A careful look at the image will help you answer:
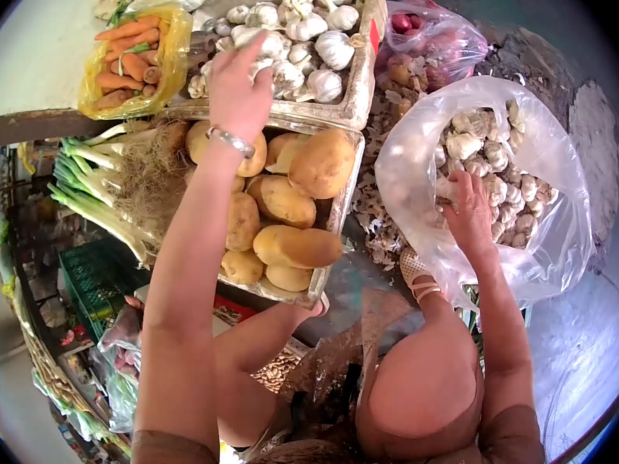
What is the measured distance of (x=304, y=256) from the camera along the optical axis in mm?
335

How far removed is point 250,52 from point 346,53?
0.147 m

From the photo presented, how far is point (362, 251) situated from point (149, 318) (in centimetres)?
52.4

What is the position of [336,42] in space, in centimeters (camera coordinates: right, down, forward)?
(4.0, -26.5, 25.4)

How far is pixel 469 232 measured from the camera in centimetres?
31.0

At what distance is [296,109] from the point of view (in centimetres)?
32.0

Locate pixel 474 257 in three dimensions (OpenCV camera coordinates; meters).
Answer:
(0.254, 0.038, 0.300)

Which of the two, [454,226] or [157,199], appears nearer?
[454,226]

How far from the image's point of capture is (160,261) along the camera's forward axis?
216 mm

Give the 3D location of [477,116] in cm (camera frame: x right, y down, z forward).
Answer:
(26.9, -18.3, 27.5)

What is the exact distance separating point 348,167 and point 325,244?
0.111m

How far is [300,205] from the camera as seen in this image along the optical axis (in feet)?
1.175

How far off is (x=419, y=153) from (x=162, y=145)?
1.442 ft

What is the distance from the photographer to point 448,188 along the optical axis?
355 millimetres

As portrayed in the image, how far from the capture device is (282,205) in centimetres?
36.3

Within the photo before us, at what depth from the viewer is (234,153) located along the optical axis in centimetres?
21.6

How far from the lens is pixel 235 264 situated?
1.325ft

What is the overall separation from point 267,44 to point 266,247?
28.9 centimetres

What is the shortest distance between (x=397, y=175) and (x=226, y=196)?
0.288m
